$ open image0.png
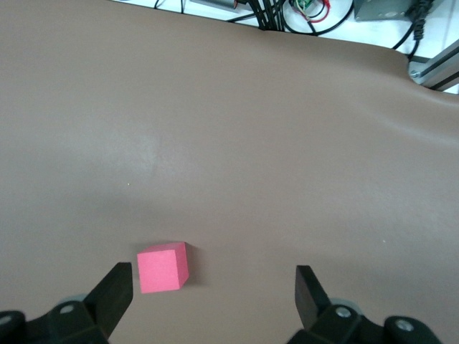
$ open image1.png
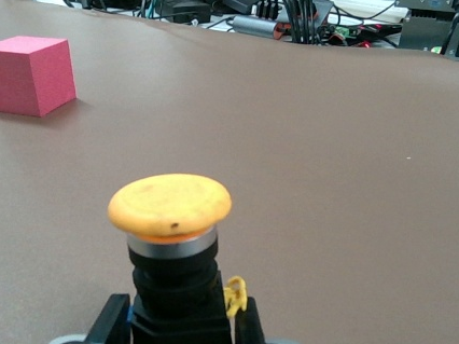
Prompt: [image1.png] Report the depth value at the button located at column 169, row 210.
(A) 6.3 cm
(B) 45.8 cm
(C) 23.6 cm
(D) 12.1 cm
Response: (D) 12.1 cm

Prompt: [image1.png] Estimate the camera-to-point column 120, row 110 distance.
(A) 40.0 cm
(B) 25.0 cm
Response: (A) 40.0 cm

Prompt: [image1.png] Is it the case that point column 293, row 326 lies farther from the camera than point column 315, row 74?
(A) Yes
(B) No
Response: (B) No

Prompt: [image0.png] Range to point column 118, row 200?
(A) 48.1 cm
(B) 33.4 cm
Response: (A) 48.1 cm

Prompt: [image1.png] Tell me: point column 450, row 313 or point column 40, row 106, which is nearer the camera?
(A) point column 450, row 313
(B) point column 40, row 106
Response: (A) point column 450, row 313

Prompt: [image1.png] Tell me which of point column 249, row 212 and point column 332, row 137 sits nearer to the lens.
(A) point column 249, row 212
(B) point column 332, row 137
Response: (A) point column 249, row 212

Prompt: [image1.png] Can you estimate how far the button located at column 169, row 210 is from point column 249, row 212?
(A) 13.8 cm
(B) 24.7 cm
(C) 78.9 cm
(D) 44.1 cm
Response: (A) 13.8 cm

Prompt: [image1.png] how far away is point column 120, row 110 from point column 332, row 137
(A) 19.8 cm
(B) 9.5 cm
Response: (A) 19.8 cm

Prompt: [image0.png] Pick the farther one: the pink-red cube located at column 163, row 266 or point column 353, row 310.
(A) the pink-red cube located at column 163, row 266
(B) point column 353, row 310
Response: (A) the pink-red cube located at column 163, row 266

